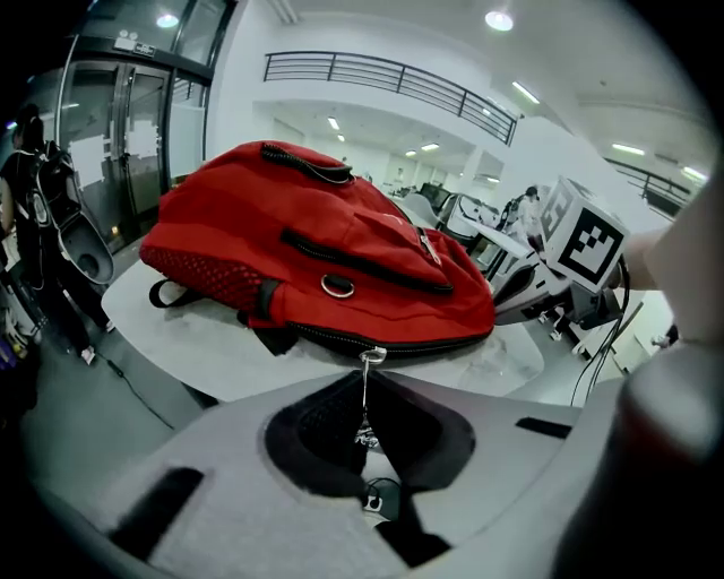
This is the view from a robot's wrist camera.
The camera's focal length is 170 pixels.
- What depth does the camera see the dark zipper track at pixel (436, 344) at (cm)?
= 13.4
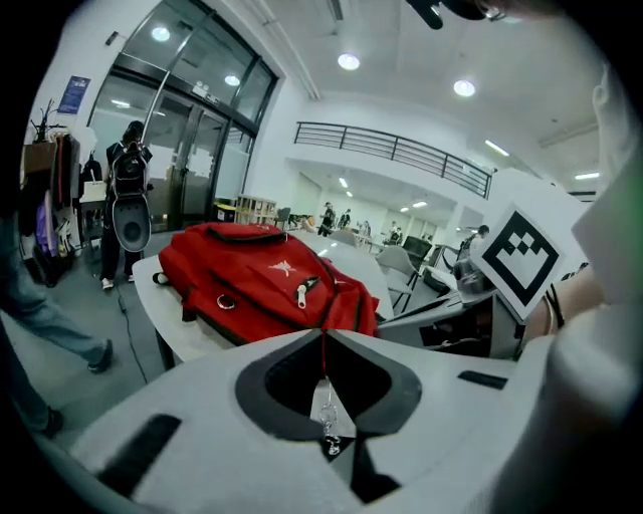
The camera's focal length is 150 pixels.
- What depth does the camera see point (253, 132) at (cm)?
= 277.1
